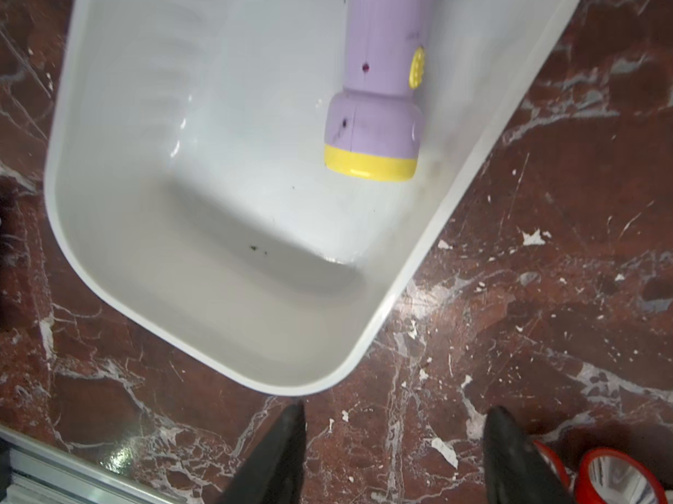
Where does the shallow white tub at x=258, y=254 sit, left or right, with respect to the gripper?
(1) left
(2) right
(1)
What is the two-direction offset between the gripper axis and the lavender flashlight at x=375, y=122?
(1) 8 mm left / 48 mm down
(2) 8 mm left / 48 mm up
(2)
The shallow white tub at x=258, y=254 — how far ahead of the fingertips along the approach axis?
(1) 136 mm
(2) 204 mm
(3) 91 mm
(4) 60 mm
(1)
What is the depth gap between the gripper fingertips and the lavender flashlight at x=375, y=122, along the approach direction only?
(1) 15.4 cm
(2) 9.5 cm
(2)
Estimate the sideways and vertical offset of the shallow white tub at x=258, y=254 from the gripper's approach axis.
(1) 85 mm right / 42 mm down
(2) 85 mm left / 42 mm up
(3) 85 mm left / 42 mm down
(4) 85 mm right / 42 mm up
(3)
